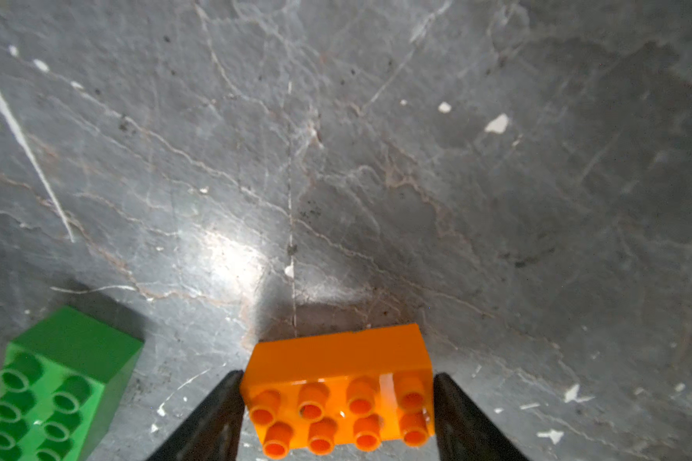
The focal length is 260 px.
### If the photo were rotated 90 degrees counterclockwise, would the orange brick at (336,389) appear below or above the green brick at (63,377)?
above

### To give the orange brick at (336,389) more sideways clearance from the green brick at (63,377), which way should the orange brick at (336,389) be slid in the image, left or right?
right

